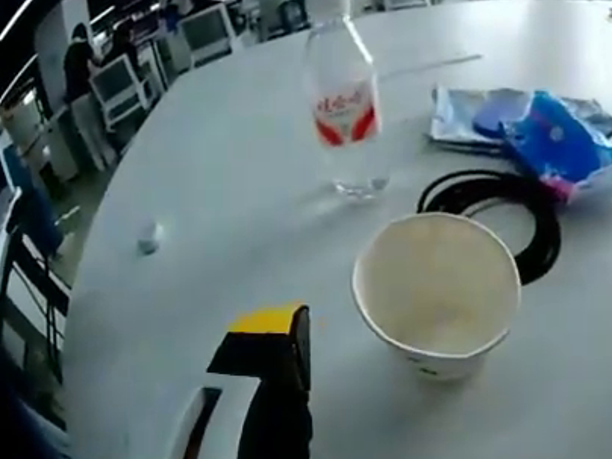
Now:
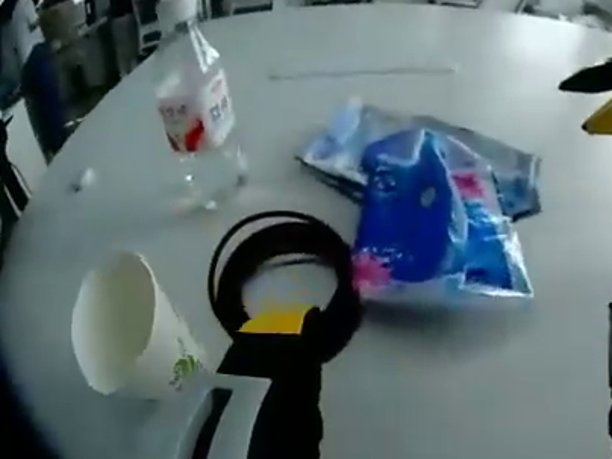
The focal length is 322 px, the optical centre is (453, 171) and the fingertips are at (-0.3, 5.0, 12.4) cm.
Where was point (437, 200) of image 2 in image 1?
[566, 132]
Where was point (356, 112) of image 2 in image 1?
[446, 97]
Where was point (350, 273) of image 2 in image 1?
[547, 192]
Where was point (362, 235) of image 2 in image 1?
[533, 167]
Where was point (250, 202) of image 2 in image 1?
[403, 182]
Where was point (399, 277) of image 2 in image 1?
[578, 181]
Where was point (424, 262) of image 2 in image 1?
[584, 168]
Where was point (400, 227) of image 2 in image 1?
[548, 158]
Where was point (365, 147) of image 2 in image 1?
[471, 119]
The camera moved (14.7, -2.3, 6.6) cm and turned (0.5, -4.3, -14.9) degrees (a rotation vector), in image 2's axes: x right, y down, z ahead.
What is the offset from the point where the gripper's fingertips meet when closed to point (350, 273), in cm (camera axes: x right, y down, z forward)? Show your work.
Same point in image 1: (547, 192)
Lens distortion: small
Without the rotation = (547, 192) rotated by (-0.5, 4.3, 14.9) degrees = (564, 223)
Parallax in x = 564 - 350 = 214 px
Pixels from centre = 564 - 453 = 111 px
Depth = (focal length * move right - pixels from centre * move ahead) / parallax = (322 * 14.7 - 111 * 6.6) / 214 = (4733.4 - 732.6) / 214 = 4000.8 / 214 = 18.7 cm
Right of the camera ≈ -6.5 cm
Down from the camera ≈ 6.4 cm
From the fingertips = (right, down, depth) - fingertips = (-6.5, 6.4, 18.7) - (-0.3, 5.0, 12.4) = (-6.2, 1.4, 6.3) cm
Between the fingers? no
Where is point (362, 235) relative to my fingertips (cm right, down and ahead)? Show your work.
Same point in image 1: (533, 167)
Lens distortion: small
Without the rotation = (533, 167) rotated by (-0.5, 4.3, 14.9) degrees = (557, 194)
Parallax in x = 557 - 362 = 195 px
Pixels from centre = 557 - 453 = 104 px
Depth = (focal length * move right - pixels from centre * move ahead) / parallax = (322 * 14.7 - 104 * 6.6) / 195 = (4733.4 - 686.4) / 195 = 4047 / 195 = 20.8 cm
Right of the camera ≈ -6.1 cm
Down from the camera ≈ 4.3 cm
From the fingertips = (right, down, depth) - fingertips = (-6.1, 4.3, 20.8) - (-0.3, 5.0, 12.4) = (-5.8, -0.7, 8.4) cm
Between the fingers? no
